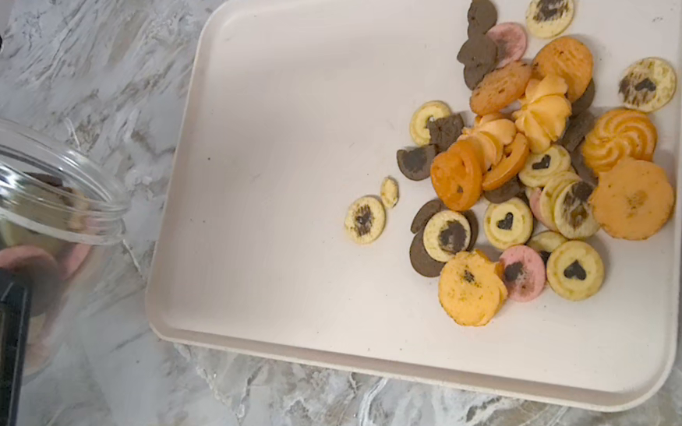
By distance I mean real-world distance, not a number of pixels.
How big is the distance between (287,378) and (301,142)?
162mm

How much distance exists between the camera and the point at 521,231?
11.33 inches

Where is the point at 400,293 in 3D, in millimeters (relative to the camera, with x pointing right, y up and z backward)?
(40, -49, -333)

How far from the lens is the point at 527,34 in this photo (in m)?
0.331

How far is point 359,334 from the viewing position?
343 millimetres

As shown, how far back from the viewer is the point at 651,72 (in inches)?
10.93

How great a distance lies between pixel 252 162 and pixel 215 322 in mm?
118

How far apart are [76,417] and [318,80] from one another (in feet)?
1.074

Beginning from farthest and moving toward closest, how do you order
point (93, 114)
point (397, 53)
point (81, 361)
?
point (93, 114) > point (81, 361) > point (397, 53)

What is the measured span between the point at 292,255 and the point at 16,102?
425 mm

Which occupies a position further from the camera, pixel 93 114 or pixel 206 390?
pixel 93 114

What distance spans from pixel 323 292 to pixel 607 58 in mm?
229

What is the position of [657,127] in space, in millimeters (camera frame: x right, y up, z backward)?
(177, 45, -270)

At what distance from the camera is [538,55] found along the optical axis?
316 mm

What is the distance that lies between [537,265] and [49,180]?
0.798ft

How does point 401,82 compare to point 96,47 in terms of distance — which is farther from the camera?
point 96,47

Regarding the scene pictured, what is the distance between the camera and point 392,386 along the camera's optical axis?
0.323m

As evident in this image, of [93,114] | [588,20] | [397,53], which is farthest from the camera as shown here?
[93,114]

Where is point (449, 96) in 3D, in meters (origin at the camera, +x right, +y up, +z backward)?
(0.075, 0.072, -0.351)

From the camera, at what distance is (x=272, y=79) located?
445mm

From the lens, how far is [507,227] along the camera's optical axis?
11.60 inches

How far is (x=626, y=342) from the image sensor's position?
251 millimetres

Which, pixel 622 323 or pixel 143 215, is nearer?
pixel 622 323
